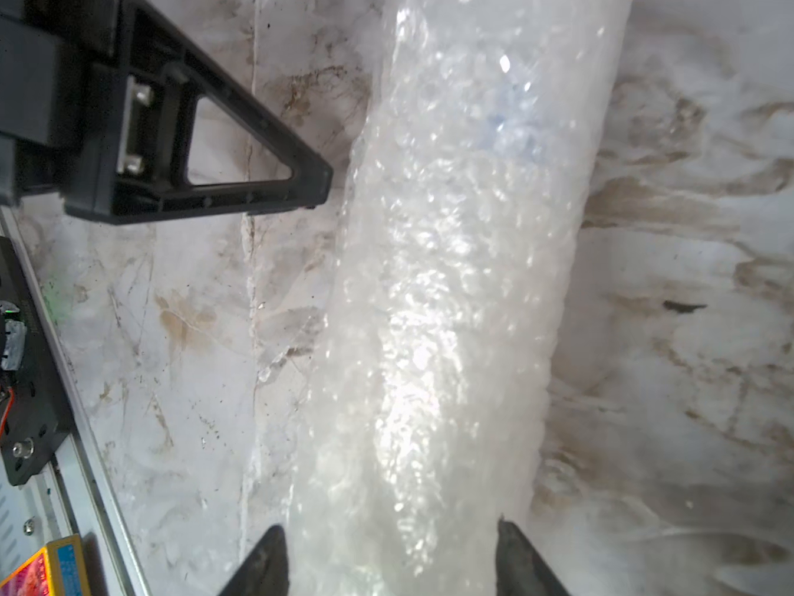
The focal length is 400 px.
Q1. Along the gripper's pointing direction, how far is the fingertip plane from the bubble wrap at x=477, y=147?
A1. approx. 0.066 m

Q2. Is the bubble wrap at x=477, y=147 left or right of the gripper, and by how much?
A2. right by 0.025 m

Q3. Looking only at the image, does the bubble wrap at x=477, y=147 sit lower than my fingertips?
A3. no

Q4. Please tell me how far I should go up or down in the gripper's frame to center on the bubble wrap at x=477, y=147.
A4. up by 0.078 m

